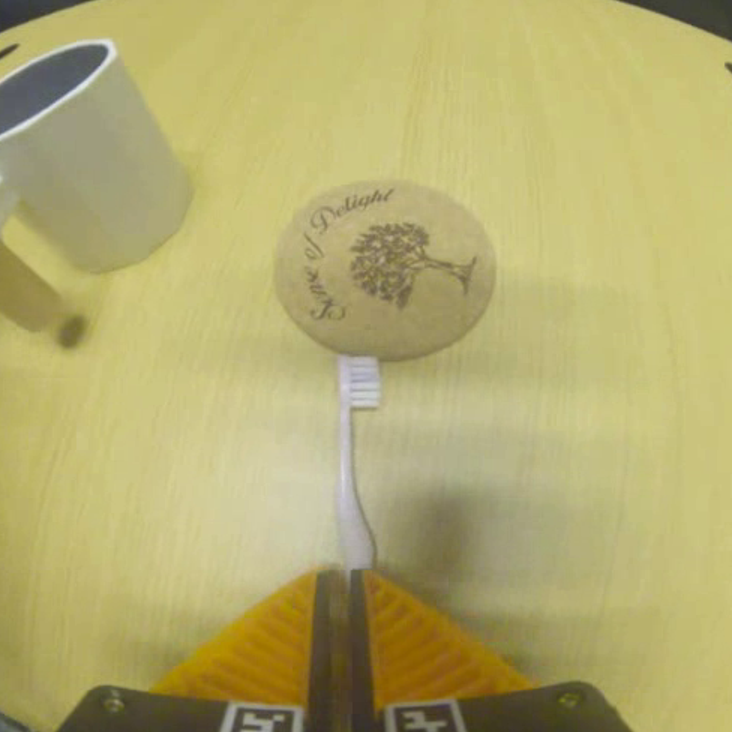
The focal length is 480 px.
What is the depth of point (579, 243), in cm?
17.1
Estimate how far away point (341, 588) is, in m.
0.14
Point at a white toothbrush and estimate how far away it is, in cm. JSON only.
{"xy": [357, 368], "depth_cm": 15.4}
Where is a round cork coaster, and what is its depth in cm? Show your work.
Pixel: (383, 258)
Edges: (275, 270), (495, 270)
Span in the image = 495 - 275 = 220 px
Physical span ≈ 8.0 cm
Depth = focal length × physical span / span in the image = 480 × 8.0 / 220 = 17.5 cm
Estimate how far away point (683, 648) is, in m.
0.12
